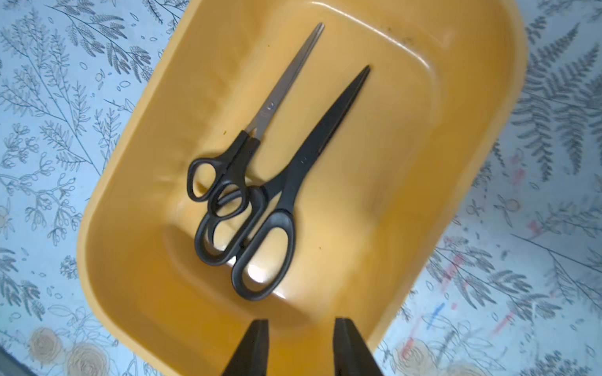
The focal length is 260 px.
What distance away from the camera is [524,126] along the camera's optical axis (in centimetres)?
18.2

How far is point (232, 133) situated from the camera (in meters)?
0.200

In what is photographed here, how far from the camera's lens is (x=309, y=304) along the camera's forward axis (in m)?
0.196

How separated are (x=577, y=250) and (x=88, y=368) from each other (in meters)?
0.376

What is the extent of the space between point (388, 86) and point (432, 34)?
41 mm

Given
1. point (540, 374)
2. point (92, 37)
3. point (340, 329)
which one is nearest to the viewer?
point (340, 329)

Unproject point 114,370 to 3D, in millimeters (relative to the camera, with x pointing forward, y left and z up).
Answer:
(216, 150, -137)

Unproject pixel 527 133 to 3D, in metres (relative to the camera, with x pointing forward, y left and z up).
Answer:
(0.182, -0.156, 0.035)

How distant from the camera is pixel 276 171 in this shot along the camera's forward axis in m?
0.196

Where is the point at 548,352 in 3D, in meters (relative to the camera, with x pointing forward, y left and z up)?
(0.184, -0.170, -0.105)

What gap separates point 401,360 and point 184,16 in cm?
24.6

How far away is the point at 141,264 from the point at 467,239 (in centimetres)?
22.4

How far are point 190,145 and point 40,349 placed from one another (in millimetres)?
209

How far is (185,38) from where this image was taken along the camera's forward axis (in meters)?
0.138

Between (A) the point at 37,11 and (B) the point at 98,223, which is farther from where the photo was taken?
(A) the point at 37,11

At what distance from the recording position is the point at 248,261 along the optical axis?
0.191 m

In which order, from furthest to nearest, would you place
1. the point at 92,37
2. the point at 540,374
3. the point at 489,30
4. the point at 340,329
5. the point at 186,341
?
1. the point at 92,37
2. the point at 540,374
3. the point at 186,341
4. the point at 489,30
5. the point at 340,329

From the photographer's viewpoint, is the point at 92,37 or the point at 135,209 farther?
the point at 92,37

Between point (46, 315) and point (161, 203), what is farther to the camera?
point (46, 315)

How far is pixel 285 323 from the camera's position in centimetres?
19.4

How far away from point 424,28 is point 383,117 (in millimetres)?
60

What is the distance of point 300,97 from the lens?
193 millimetres

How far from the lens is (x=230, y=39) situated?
17.1 centimetres
